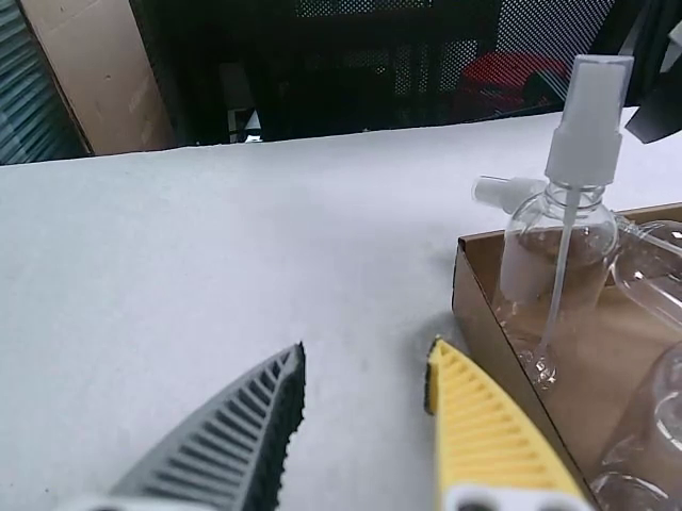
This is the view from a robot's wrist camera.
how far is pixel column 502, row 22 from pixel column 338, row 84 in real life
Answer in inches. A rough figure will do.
9 inches
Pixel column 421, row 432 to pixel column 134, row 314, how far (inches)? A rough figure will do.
8 inches
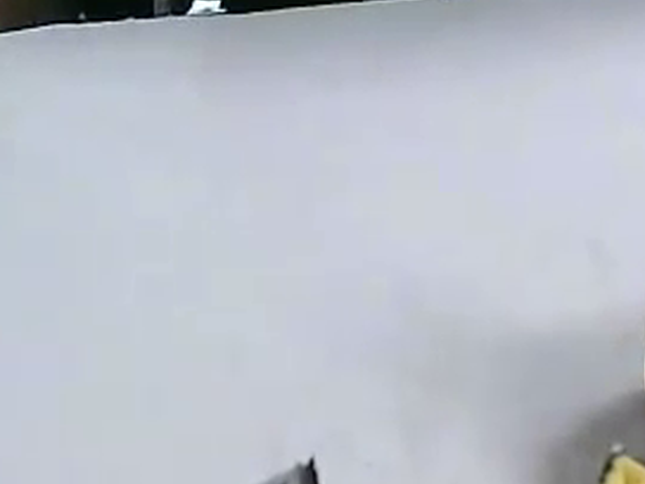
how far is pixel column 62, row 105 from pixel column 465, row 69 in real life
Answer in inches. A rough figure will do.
6 inches
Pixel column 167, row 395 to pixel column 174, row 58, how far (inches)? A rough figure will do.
8 inches
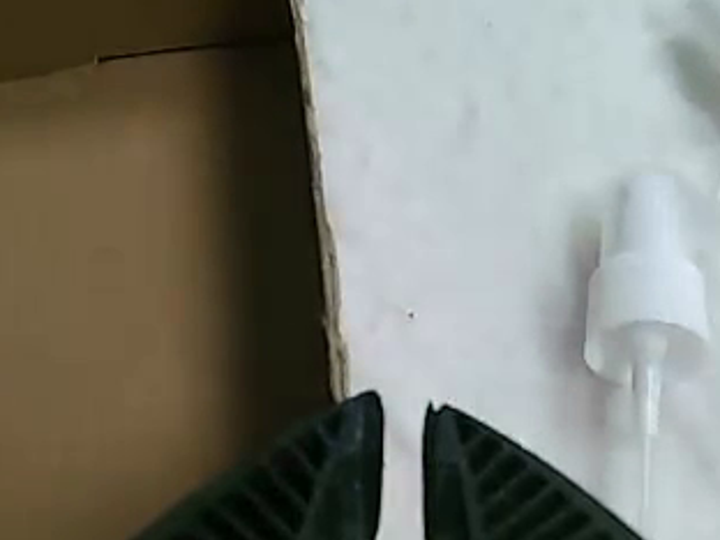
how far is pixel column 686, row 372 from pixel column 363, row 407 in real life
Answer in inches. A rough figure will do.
4 inches
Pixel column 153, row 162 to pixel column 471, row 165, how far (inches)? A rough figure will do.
3 inches
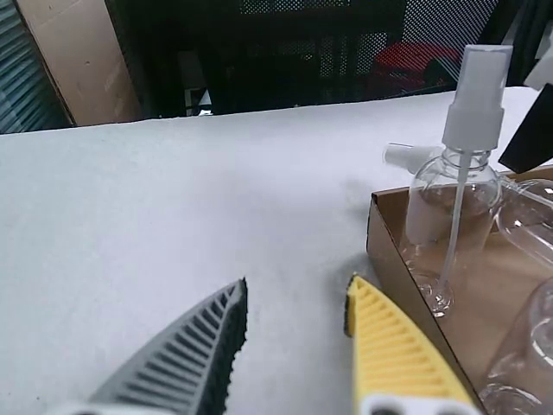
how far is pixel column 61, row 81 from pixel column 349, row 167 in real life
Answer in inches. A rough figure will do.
41 inches
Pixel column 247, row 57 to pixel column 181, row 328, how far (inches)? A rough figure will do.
25 inches
